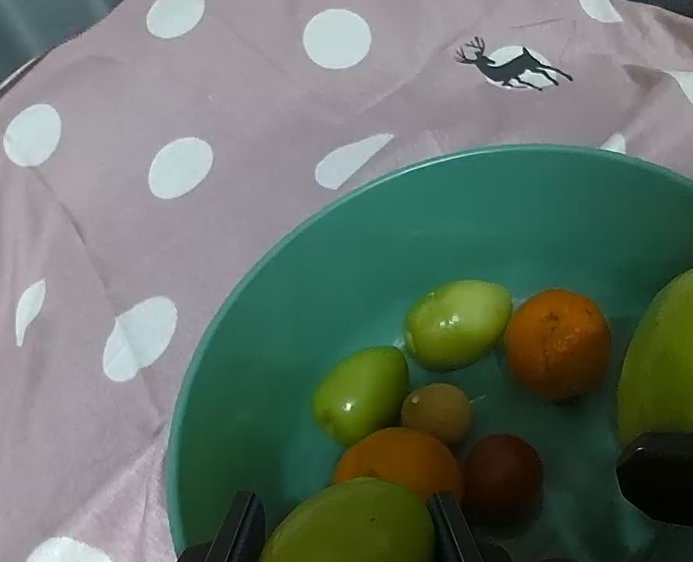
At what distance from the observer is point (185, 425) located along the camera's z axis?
144 mm

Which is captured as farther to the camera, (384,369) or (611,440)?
(384,369)

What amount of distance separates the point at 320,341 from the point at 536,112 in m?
0.27

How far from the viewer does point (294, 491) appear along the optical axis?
0.18 meters

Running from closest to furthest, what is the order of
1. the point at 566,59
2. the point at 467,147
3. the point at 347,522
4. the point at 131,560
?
the point at 347,522 → the point at 131,560 → the point at 467,147 → the point at 566,59

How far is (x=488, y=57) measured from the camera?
1.395 feet

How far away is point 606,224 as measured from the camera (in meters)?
0.18

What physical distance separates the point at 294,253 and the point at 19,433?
0.28m

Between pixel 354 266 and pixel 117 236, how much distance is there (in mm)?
297

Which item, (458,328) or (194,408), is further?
(458,328)

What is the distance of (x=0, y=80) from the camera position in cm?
67.4

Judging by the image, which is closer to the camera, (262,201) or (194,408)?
(194,408)

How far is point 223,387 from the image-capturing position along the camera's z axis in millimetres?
165

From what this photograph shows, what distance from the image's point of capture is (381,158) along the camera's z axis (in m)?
0.33

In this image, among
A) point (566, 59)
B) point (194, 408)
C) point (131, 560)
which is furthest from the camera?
point (566, 59)

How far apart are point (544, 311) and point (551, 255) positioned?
4.2 cm

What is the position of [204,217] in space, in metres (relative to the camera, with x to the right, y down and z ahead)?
(-0.114, -0.055, 0.382)

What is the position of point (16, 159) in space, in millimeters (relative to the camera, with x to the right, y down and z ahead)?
(-341, -146, 414)

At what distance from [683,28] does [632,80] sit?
13.0 cm

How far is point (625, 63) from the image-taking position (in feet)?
1.29

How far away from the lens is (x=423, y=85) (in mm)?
427

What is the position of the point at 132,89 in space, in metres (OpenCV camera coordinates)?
(-0.219, -0.211, 0.447)
